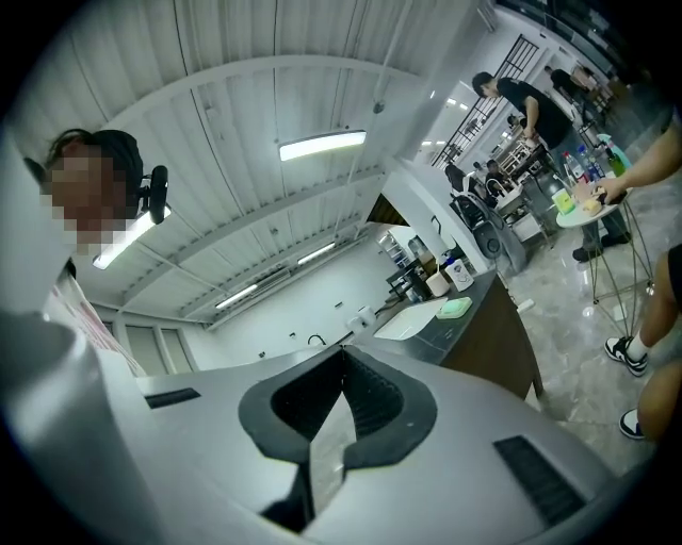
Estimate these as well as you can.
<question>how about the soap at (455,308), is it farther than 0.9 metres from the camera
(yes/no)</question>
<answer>no</answer>
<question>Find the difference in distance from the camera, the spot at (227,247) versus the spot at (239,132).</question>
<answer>~1.33 metres</answer>
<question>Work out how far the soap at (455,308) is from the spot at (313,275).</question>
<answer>~4.60 metres</answer>
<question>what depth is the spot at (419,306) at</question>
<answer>~0.82 metres</answer>
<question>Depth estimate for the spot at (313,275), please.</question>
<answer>~4.88 metres</answer>
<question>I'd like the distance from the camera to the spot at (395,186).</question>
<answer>~3.43 metres</answer>
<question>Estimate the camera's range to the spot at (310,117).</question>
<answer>~1.45 metres</answer>
